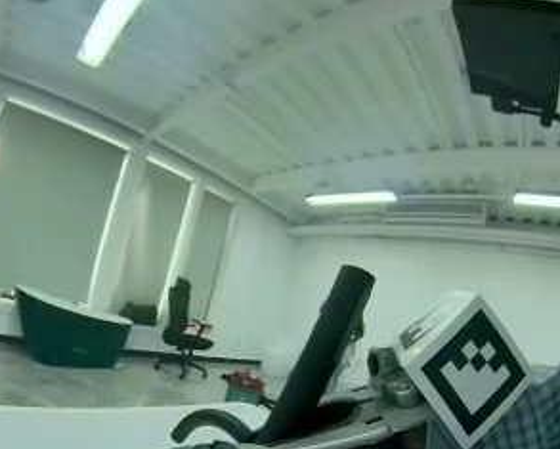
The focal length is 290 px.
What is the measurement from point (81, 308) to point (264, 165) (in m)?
3.143

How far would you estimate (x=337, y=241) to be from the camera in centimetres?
524.8

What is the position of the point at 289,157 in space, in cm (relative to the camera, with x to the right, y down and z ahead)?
(13.8, -89.4, 402.4)

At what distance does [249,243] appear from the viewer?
16.300ft

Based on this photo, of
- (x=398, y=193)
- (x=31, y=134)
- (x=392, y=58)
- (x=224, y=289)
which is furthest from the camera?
(x=224, y=289)

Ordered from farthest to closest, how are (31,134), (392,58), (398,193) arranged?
(398,193), (31,134), (392,58)

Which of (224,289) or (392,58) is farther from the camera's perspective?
(224,289)

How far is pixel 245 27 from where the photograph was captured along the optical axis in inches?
85.29

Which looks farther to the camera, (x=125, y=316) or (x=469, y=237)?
(x=469, y=237)

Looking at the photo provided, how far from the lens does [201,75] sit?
2734 millimetres

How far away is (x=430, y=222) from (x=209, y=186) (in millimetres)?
3202

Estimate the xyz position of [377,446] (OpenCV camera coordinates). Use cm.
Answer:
(7.4, 14.1, 16.0)

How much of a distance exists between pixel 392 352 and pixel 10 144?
3.925 meters

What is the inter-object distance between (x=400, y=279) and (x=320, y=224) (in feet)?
5.295

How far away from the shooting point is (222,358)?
14.352 feet

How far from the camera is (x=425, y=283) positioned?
4219mm

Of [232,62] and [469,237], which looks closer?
[232,62]

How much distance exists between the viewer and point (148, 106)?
325.3 cm

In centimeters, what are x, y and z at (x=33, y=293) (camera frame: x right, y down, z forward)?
(-233.0, 55.7, 207.1)

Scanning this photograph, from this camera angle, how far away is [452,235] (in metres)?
3.933

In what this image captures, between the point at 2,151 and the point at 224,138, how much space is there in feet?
8.850

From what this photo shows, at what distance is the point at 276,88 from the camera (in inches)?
110.60

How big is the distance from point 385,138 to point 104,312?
3.825 meters
